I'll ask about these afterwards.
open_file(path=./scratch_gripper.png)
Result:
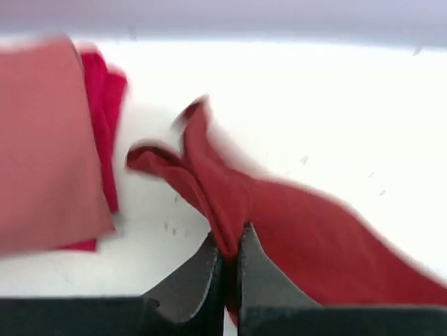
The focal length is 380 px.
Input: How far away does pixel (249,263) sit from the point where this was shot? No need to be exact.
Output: approx. 10 cm
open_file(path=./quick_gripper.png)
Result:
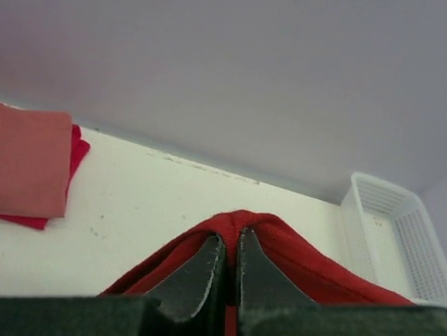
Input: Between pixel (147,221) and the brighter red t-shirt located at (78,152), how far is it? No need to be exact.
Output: approx. 19 cm
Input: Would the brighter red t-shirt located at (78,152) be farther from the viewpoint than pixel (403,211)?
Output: no
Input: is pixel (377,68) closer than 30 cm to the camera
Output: no
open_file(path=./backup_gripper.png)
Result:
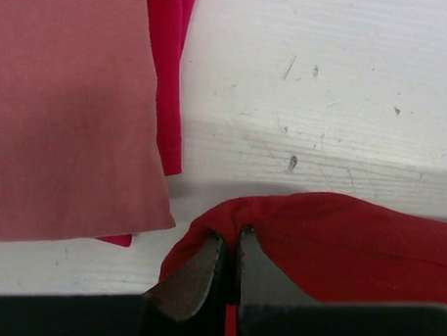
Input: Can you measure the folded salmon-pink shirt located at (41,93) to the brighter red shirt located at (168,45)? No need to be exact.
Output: approx. 7 cm
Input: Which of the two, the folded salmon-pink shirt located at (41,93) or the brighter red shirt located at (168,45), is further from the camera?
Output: the brighter red shirt
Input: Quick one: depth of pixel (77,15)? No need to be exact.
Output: approx. 15 cm
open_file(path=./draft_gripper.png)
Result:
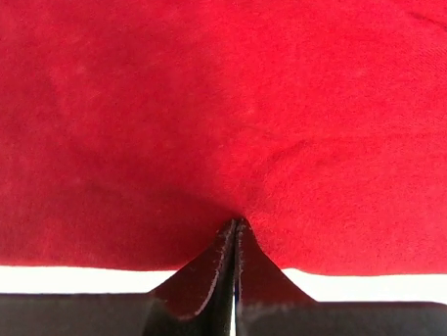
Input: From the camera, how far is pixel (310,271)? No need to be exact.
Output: approx. 17 cm
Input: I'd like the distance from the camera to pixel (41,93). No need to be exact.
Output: approx. 12 cm
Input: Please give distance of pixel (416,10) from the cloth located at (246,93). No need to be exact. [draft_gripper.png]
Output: approx. 6 cm
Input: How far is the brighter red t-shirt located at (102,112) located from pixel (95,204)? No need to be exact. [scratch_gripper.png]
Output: approx. 11 cm
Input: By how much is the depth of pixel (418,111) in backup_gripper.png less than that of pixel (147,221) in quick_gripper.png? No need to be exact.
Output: 54 cm
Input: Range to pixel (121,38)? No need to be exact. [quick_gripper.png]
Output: approx. 70 cm
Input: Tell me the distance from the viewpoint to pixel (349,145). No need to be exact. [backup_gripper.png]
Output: approx. 22 cm
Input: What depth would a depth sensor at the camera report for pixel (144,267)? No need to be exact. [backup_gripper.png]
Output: approx. 22 cm
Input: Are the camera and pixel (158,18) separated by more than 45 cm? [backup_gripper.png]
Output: no
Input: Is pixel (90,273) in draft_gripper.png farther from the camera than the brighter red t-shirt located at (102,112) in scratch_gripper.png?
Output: no
